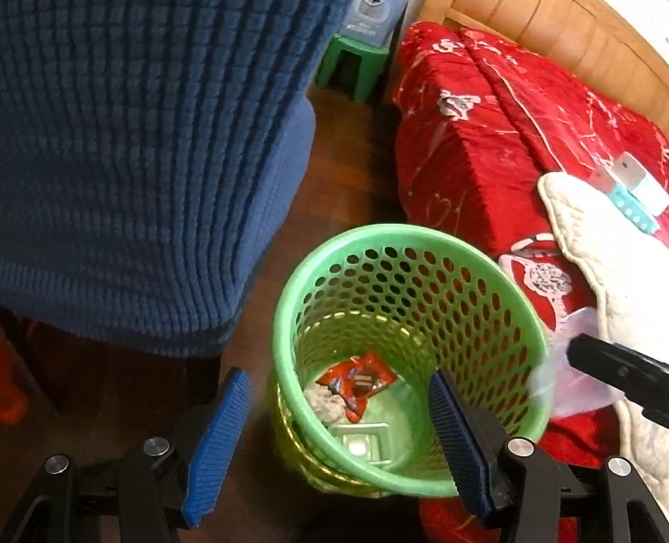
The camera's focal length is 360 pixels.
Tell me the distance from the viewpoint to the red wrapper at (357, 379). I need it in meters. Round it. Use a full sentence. Seen from the camera, the red wrapper at (357, 379) lies at a depth of 0.49 meters.
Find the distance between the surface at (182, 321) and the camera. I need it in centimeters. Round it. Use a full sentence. The range from the camera to the surface at (182, 321) is 26 centimeters.
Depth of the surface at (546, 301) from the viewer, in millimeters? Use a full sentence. Along the camera's viewing axis, the surface at (546, 301) is 369 millimeters out.
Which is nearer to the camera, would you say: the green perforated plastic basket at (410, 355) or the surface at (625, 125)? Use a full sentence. Of the surface at (625, 125) and the green perforated plastic basket at (410, 355), the one nearer the lens is the green perforated plastic basket at (410, 355).
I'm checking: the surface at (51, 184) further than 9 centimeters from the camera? Yes
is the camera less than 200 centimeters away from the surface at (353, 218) Yes
